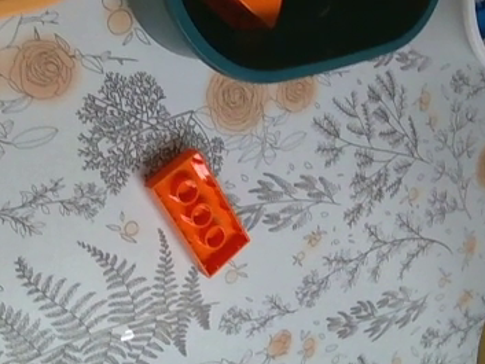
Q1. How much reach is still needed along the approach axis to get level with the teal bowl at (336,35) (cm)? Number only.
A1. 20.1

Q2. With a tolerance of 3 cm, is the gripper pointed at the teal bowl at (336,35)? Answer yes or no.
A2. No.

